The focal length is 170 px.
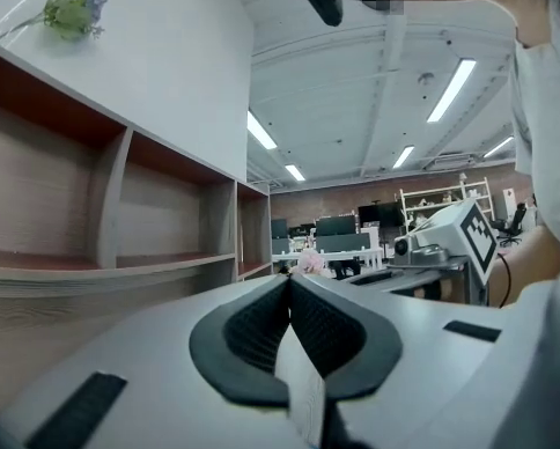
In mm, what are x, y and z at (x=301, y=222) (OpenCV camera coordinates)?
(621, -44, 5067)

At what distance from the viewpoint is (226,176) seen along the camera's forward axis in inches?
17.35

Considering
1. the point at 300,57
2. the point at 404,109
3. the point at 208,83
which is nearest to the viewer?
the point at 208,83

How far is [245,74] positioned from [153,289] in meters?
1.19

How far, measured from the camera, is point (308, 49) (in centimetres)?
120.2

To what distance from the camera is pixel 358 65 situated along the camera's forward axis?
1.36 m

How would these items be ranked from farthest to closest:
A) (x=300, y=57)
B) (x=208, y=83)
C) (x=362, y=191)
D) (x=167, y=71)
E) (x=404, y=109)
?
(x=362, y=191)
(x=404, y=109)
(x=300, y=57)
(x=208, y=83)
(x=167, y=71)

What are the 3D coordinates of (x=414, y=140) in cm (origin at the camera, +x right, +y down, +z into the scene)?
(302.1, -176.7, 296.0)

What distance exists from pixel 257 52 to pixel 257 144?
1.89 m

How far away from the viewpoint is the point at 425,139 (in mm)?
2880

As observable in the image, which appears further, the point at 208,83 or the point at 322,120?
the point at 322,120

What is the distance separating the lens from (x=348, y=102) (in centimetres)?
202.0

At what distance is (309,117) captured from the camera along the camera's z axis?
2387 millimetres

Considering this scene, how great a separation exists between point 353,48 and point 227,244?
84.70 inches

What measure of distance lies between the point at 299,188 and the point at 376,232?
2.98 m

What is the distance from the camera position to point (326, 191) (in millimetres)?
4897

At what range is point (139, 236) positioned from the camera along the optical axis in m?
0.34

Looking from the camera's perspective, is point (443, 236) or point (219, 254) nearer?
point (443, 236)

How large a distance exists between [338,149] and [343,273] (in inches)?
101.43

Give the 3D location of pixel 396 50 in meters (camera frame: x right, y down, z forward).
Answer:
(1.122, -1.618, 0.946)

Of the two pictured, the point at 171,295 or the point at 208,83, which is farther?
the point at 208,83

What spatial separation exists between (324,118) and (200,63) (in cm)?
245.0

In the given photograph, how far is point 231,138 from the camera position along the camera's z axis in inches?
28.29
